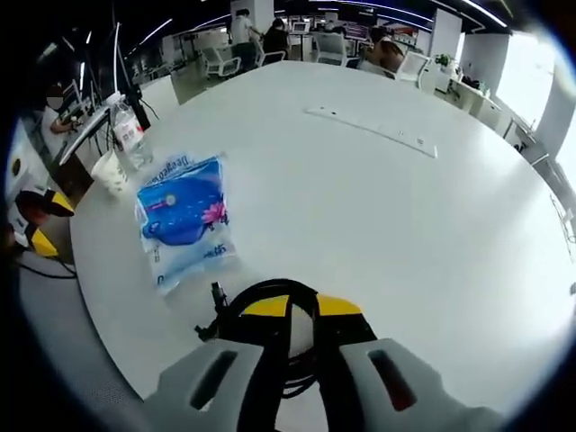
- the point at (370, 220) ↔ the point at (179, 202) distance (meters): 0.235
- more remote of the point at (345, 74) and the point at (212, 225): point at (345, 74)
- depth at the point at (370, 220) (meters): 0.211
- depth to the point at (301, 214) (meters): 0.217
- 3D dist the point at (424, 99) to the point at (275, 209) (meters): 0.705
